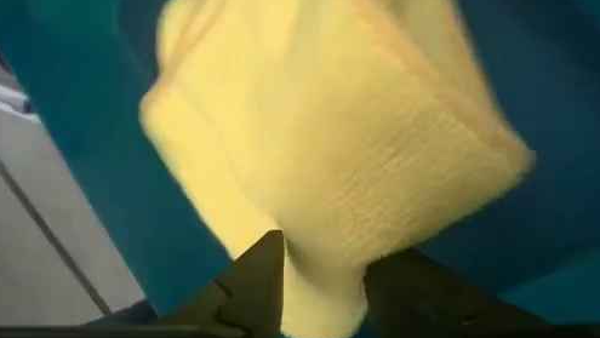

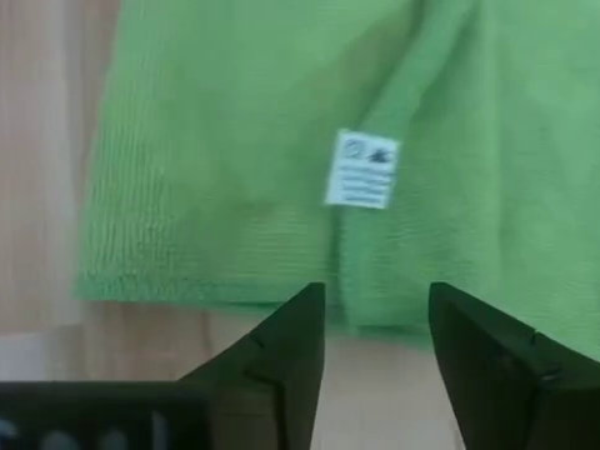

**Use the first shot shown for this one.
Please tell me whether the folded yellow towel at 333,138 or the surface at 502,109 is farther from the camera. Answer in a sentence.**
Given the folded yellow towel at 333,138 and the surface at 502,109, the farther one from the lens is the surface at 502,109.

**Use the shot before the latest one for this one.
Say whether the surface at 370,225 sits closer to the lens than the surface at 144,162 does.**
yes

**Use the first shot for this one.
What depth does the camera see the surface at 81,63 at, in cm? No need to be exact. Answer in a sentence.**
The distance from the camera to the surface at 81,63 is 21 centimeters.

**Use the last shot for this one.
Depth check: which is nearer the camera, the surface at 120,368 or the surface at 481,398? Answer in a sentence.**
Checking the surface at 120,368 against the surface at 481,398, the one with less depth is the surface at 481,398.

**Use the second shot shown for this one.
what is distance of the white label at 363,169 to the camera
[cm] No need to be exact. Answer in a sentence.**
The distance between the lens and the white label at 363,169 is 13 centimeters.

